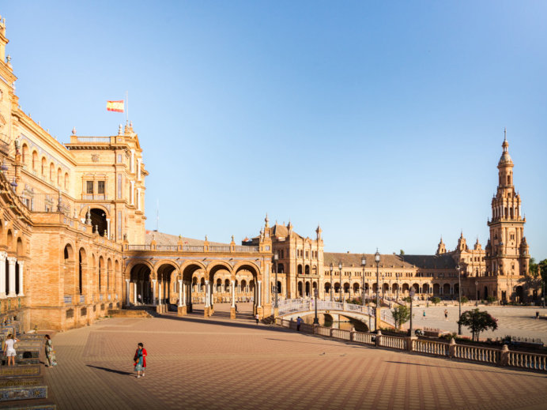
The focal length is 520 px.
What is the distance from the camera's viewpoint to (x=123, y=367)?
2140 cm

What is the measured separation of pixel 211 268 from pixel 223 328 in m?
14.7

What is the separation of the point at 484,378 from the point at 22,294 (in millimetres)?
25307

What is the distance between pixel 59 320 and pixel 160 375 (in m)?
15.8

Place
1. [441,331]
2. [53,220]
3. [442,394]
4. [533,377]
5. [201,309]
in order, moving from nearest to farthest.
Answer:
[442,394]
[533,377]
[53,220]
[441,331]
[201,309]

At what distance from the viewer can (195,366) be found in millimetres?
21893

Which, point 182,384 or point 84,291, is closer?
point 182,384

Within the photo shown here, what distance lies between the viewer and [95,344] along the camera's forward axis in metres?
28.2

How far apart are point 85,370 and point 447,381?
1391cm

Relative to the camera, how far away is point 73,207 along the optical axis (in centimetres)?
5613

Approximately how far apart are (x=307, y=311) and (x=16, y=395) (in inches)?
1570

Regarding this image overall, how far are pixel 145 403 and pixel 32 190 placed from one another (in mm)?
33182

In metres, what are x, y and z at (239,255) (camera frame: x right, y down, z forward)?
(-3.60, 5.30, 54.23)

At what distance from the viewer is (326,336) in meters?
35.8

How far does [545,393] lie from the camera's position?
671 inches

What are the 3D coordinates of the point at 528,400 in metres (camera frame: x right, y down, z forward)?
(7.97, 6.12, 16.00)

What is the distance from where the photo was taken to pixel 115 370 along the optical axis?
2075 cm

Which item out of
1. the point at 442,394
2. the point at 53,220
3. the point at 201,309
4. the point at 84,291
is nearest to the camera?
the point at 442,394

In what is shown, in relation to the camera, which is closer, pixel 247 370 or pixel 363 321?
pixel 247 370

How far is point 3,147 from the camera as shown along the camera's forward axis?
36.6 meters

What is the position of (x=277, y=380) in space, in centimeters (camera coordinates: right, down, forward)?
(13, 642, 1889)

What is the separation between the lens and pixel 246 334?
36323mm

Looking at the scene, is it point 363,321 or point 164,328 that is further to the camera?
point 363,321
